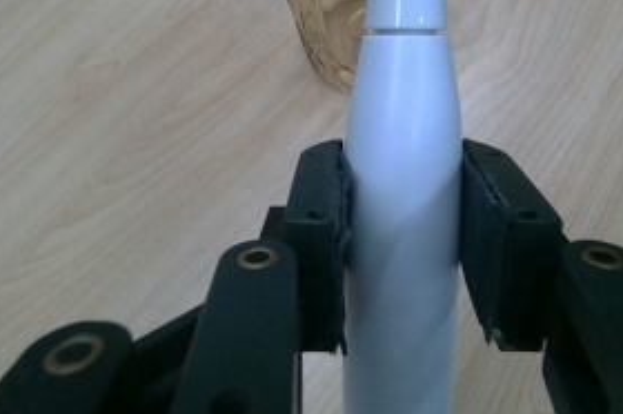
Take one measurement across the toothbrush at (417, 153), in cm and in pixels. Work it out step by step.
Real span ≈ 2.3 cm
Edge pixels: (345, 153), (461, 154)
Apparent span = √((461 - 345)² + (154 - 153)²) = 116 px
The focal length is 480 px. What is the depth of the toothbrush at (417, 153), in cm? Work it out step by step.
Depth = focal length × real span / apparent span = 480 × 2.3 / 116 = 9.5 cm
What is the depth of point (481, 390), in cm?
20.9
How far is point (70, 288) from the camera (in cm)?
23.8
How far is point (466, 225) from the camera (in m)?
0.096
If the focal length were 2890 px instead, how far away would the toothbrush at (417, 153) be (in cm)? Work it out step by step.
Depth = focal length × real span / apparent span = 2890 × 2.3 / 116 = 57.3 cm
